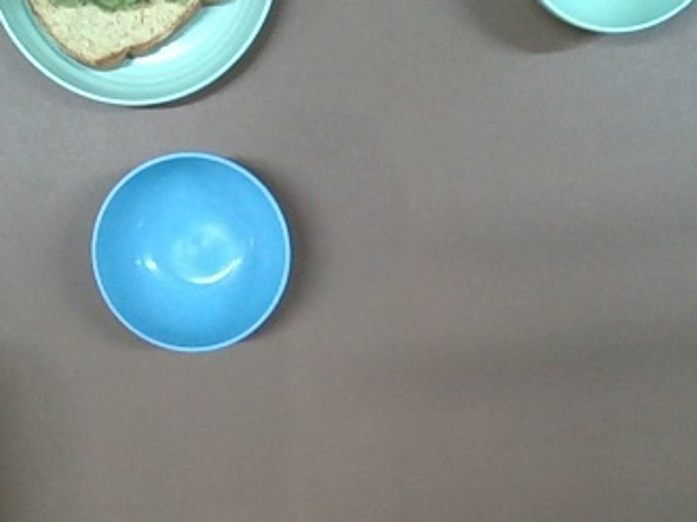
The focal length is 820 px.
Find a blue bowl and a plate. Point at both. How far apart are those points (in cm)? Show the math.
Blue bowl: pixel (191, 250), depth: about 60.0 cm
Plate: pixel (216, 39), depth: about 57.0 cm
Gap in the image plane: about 14.6 cm
Depth gap = 60.0 - 57.0 = 3.0 cm
Distance = sqrt(gap in the image plane^2 + depth gap^2) = sqrt(14.6^2 + 3.0^2) = 14.9 cm
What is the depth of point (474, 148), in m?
0.587
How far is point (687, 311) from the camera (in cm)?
60.6
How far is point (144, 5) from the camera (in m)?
0.549
